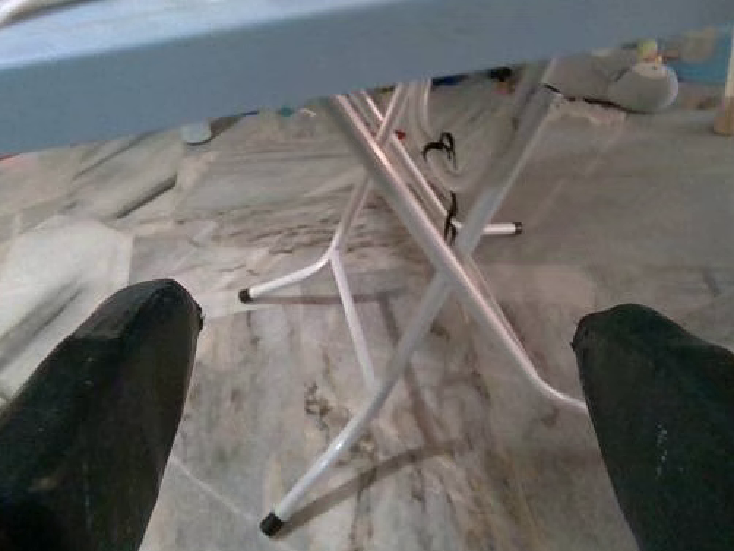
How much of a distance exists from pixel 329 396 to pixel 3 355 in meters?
0.702

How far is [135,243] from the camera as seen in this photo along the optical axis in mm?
1450

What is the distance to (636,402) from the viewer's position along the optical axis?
81 millimetres

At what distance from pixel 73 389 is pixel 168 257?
1399 millimetres

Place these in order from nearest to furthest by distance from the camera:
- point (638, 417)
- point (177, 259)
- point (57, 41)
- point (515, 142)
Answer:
point (638, 417) < point (57, 41) < point (515, 142) < point (177, 259)

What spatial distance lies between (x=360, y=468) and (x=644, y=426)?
90.6cm

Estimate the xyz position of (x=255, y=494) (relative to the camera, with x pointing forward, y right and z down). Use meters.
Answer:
(0.919, -0.176, 0.344)

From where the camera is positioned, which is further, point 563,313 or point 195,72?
point 563,313

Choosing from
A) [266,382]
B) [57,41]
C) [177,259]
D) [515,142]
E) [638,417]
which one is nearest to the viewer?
[638,417]

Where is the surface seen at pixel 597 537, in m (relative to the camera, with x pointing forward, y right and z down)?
(0.826, 0.321, 0.365)

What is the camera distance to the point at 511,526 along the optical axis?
2.775ft

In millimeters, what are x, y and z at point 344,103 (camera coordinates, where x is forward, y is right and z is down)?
(510, -20, -146)

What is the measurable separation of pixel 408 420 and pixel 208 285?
567 mm

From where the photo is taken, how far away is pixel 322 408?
1030 millimetres

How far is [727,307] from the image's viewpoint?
1.110 m

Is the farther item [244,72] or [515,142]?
[515,142]

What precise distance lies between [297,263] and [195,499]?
0.570 meters

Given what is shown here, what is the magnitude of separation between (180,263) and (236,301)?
0.692 feet

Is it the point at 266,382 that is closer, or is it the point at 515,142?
the point at 515,142

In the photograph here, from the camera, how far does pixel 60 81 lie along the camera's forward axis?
0.818 ft

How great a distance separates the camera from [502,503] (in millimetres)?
872

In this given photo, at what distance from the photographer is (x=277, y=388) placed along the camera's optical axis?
1073 mm

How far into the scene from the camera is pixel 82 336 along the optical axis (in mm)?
72
